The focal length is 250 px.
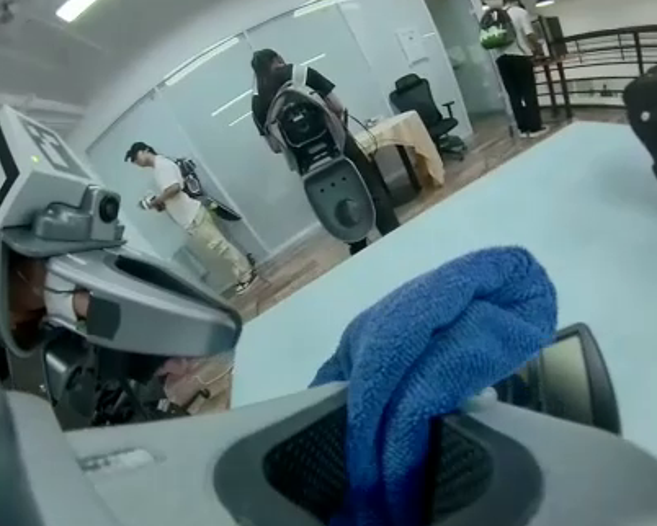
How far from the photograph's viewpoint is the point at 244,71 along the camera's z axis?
228.0cm

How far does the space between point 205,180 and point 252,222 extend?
723mm

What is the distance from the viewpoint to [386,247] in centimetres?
33.4

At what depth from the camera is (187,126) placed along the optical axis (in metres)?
2.42

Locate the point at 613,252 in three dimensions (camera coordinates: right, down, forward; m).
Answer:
(0.252, -0.009, 0.129)

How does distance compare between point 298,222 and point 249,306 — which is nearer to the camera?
point 249,306

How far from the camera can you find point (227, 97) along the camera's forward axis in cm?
237.5

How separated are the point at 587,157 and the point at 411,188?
7.792 ft

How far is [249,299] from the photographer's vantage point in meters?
2.58

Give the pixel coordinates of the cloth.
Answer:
[432,347]

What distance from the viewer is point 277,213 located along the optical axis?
2966 mm

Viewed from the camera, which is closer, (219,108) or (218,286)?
(219,108)

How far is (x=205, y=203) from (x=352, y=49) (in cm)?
238.7

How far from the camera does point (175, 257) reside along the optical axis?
282.4 cm

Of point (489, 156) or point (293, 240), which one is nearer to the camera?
point (489, 156)

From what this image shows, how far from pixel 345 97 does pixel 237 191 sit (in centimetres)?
165.1

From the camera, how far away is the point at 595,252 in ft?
0.47

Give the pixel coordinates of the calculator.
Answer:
[582, 379]

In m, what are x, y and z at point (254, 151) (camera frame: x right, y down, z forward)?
(-0.867, -1.238, 2.659)
